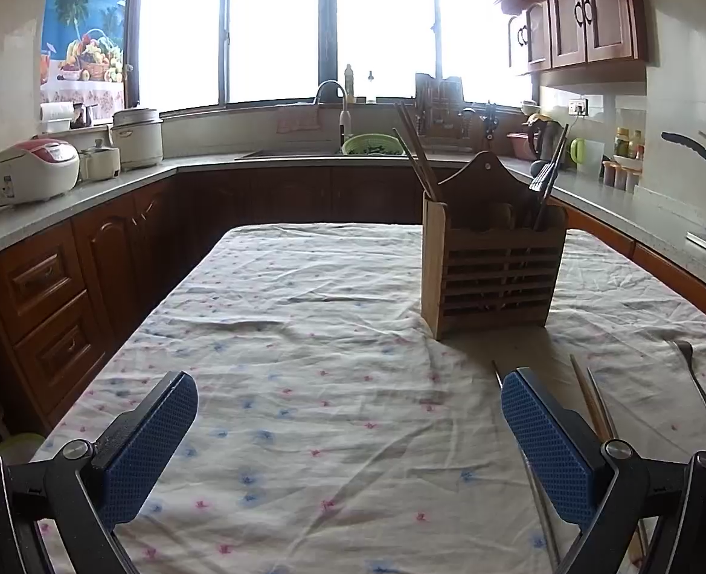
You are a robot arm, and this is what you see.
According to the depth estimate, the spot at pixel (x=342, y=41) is 1.91 m from the camera.
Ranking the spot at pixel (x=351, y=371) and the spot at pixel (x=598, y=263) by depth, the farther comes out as the spot at pixel (x=598, y=263).
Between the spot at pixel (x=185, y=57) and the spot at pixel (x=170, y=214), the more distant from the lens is the spot at pixel (x=185, y=57).
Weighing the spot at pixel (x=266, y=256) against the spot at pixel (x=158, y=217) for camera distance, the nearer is the spot at pixel (x=266, y=256).
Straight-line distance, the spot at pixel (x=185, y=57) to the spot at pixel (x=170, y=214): 1.28 m.
